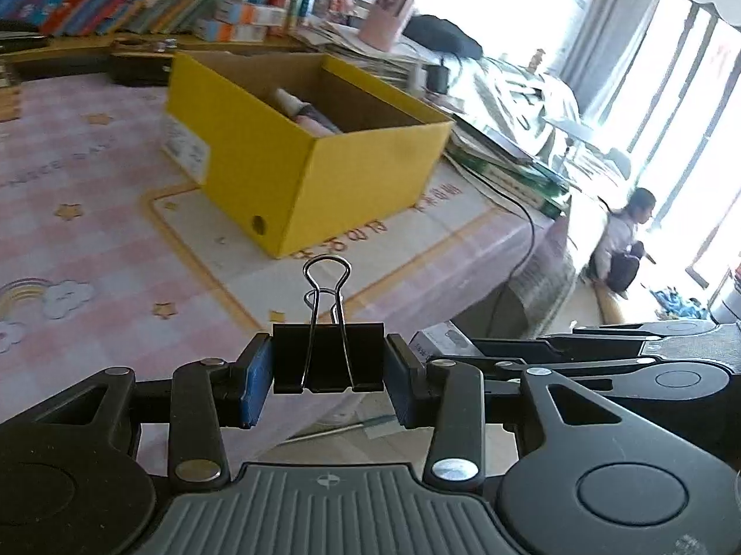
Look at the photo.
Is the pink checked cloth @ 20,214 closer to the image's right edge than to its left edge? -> no
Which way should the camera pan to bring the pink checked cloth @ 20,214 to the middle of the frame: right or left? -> left
